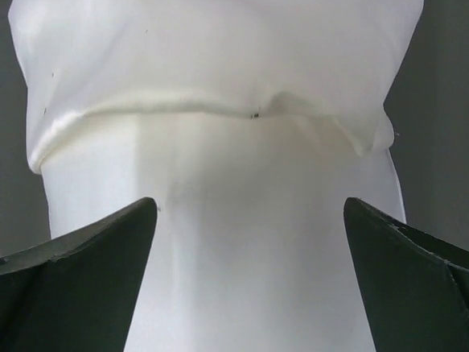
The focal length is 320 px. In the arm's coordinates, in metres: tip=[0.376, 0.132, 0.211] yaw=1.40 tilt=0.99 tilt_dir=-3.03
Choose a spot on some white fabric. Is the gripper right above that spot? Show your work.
White fabric: pixel (219, 92)
Spot straight below the gripper: (274, 199)
Error right in the picture ≈ -0.026 m
Error up in the picture ≈ 0.061 m
Picture right, in the arm's axes = (cos(yaw), sin(yaw)) = (cos(1.40), sin(1.40)) = (0.170, 0.985)
Picture up, in the arm's axes = (-sin(yaw), cos(yaw)) = (-0.985, 0.170)
Move = error right × picture right + error up × picture up = -0.026 × (0.170, 0.985) + 0.061 × (-0.985, 0.170) = (-0.065, -0.015) m
Goal = tip + move = (0.376, 0.132) + (-0.065, -0.015) = (0.311, 0.117) m
Distance to move = √((-0.065)² + (-0.015)²) = 0.067 m
Lined up (within 0.02 m)? 0.067 ≥ 0.02, so no
